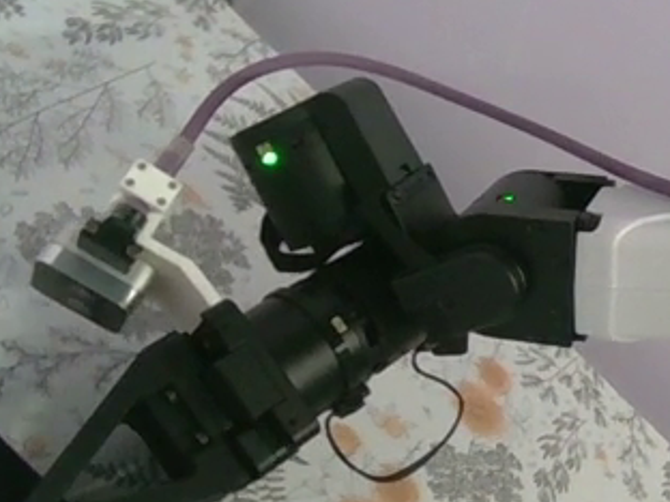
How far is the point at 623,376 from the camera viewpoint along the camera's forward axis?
75.9 cm

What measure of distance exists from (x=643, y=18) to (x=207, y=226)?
347mm

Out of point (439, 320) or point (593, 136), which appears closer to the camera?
point (439, 320)

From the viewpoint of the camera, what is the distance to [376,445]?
1.717 ft

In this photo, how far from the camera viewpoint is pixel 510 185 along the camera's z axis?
416mm

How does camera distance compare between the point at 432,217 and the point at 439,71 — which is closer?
the point at 432,217

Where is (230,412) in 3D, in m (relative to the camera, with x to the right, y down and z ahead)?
(-0.039, 0.064, 0.381)

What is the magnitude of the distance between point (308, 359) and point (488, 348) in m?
0.276

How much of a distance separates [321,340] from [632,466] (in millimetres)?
349

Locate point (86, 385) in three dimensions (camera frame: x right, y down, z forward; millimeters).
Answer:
(-108, 61, 452)

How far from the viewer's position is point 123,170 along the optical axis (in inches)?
22.19

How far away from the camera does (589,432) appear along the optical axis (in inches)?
25.29

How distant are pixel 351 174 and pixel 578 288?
0.112 metres

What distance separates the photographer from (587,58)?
0.691 meters

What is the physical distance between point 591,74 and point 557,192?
324 millimetres

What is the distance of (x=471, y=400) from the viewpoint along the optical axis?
23.38 inches

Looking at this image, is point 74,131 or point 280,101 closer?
point 74,131

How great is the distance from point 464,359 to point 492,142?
0.210m

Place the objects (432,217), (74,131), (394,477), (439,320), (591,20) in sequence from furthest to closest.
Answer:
(591,20)
(74,131)
(394,477)
(432,217)
(439,320)

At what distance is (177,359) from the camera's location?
1.270 ft

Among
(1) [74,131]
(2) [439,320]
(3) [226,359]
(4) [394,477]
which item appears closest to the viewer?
(3) [226,359]

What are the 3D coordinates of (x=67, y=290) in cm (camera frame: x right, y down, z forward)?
(-10.7, 1.7, 42.0)

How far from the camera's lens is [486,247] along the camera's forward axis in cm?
37.8
